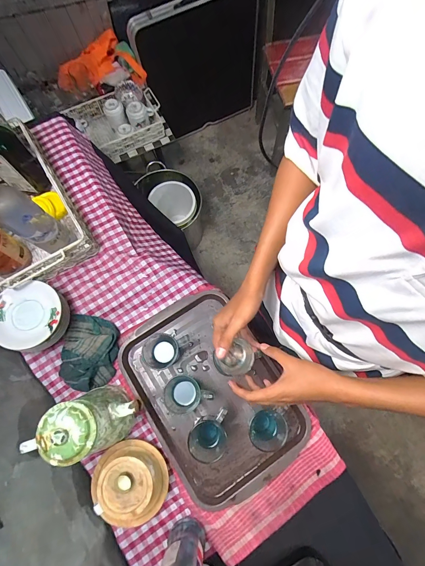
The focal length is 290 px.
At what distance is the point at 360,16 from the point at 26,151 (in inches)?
28.15

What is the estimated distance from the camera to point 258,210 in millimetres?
1623

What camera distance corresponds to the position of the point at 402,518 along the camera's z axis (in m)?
1.18

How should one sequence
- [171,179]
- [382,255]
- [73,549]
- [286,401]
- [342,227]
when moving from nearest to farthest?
[382,255], [342,227], [286,401], [73,549], [171,179]

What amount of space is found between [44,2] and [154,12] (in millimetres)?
398

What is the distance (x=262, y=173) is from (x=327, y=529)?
1.63 metres

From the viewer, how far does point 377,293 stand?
0.24m

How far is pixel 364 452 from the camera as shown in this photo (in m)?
1.28

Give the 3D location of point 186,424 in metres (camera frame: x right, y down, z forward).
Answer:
(-0.059, 0.328, 0.659)

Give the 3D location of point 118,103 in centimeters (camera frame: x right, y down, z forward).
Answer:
(-37.7, -72.3, 116.2)

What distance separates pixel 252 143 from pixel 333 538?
72.50 inches

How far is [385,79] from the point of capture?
0.650ft

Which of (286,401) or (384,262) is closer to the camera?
(384,262)

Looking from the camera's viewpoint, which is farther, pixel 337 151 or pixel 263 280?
pixel 263 280

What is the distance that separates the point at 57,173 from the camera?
78.4 cm

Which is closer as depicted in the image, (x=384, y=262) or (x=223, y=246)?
(x=384, y=262)

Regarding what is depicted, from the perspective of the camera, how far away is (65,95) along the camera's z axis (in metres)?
1.16

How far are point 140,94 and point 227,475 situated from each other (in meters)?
1.46

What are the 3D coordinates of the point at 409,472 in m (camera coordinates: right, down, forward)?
(0.876, 0.844, 1.248)

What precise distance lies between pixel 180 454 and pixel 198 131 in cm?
173.9

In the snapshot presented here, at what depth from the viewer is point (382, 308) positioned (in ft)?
0.80

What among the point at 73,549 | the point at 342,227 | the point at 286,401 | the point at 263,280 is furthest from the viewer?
the point at 73,549

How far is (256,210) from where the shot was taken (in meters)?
1.63
